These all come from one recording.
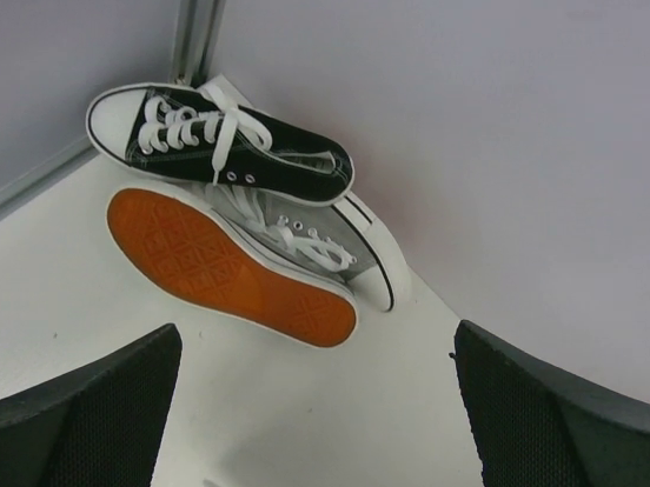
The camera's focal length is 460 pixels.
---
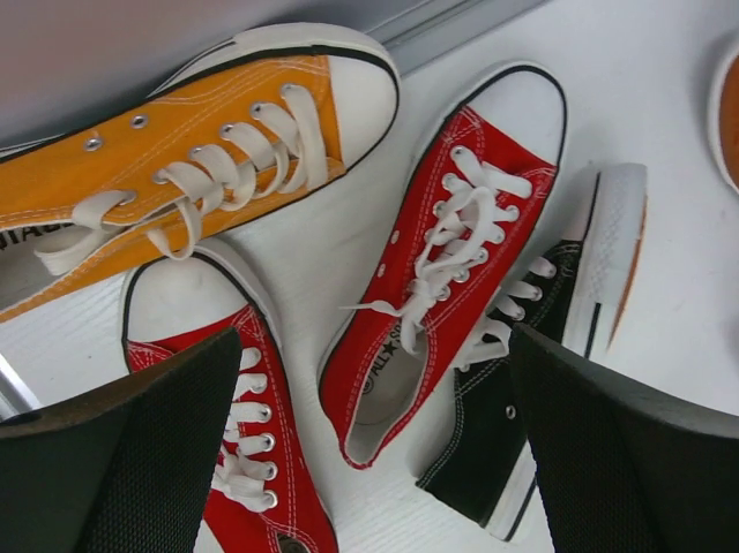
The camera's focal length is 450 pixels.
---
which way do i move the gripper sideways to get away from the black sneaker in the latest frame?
Left
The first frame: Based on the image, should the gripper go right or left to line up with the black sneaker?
Left
